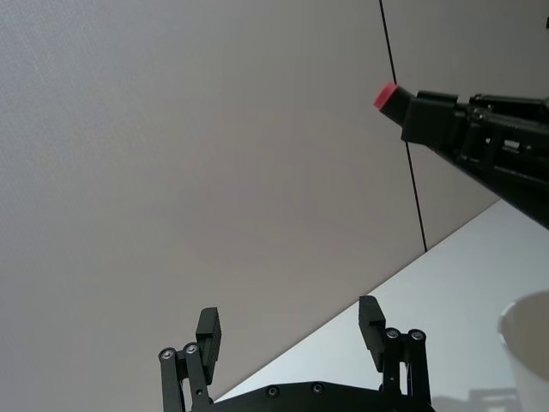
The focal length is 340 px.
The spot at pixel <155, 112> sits 29.7 cm from the camera.
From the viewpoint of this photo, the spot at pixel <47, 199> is 26.1 cm away.
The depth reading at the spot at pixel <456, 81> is 48.6 cm.
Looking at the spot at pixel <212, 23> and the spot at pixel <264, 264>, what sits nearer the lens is the spot at pixel <212, 23>.
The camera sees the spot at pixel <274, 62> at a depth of 34.8 cm.
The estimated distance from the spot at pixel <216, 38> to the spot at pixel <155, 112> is 9.2 cm.
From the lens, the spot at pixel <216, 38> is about 31.7 cm away.
